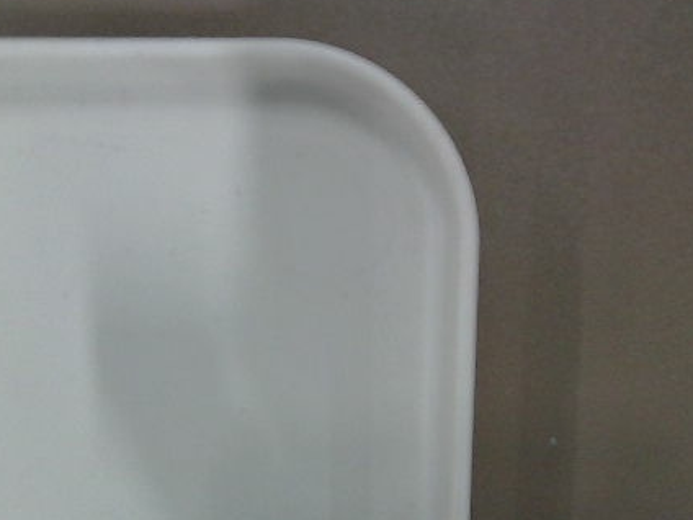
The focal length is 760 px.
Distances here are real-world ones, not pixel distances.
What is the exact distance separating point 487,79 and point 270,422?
3.10 inches

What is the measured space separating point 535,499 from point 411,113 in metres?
0.08

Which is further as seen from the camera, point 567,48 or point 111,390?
point 111,390

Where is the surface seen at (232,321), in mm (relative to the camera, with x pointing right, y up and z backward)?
(-22, -12, -149)

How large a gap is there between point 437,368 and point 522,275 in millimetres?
24

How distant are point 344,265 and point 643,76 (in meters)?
0.07

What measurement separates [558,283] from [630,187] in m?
0.02

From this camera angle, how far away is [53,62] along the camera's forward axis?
0.14 m

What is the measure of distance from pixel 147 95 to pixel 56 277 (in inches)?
1.59

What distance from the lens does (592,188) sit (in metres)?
0.14

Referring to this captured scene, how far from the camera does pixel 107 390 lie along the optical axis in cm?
15.5

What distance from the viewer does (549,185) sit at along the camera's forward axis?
0.14 metres

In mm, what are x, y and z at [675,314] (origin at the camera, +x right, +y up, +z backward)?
(62, -10, -141)

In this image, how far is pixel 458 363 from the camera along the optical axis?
145mm

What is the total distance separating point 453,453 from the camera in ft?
0.49

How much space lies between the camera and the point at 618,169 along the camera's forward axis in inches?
5.39

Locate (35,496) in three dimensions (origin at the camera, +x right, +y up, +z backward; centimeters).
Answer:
(-6.4, -4.9, -16.0)

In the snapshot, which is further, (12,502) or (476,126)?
(12,502)

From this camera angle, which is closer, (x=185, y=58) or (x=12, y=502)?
(x=185, y=58)

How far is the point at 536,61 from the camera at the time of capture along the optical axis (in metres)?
0.14

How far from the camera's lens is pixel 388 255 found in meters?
0.14
